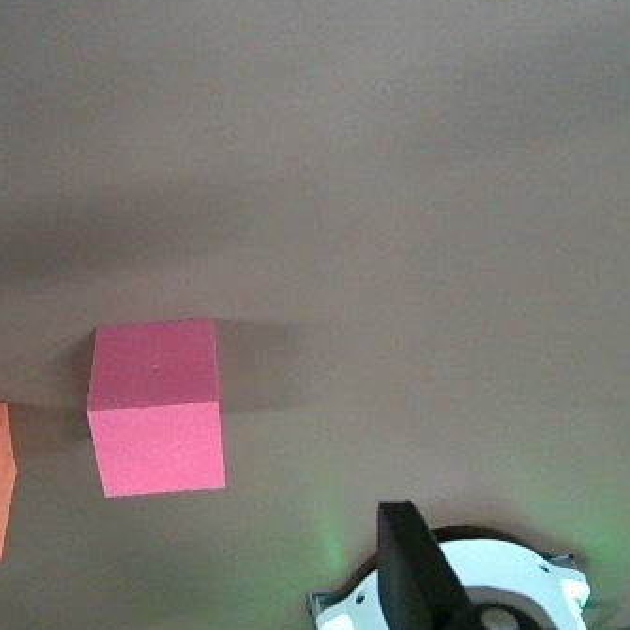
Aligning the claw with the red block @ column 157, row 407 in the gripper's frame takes 1.2 centimeters to the left and 3.1 centimeters down.
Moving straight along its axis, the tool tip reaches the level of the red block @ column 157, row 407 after 16.1 centimeters.
